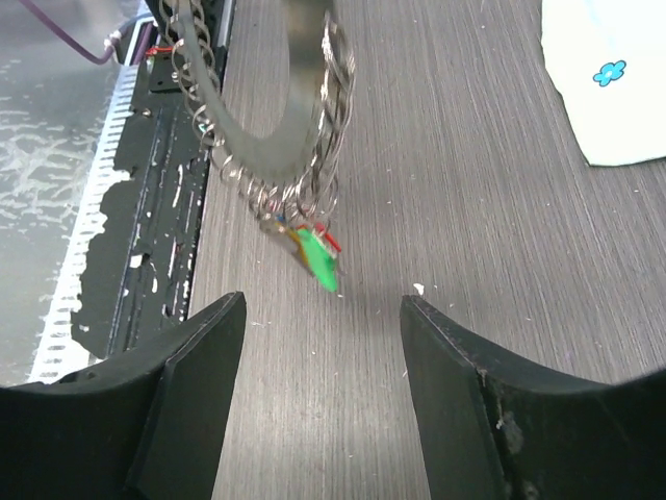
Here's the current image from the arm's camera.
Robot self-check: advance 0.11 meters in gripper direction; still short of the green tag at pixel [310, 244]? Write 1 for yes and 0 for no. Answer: 0
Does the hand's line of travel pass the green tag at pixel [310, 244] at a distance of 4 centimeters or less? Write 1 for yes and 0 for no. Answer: 1
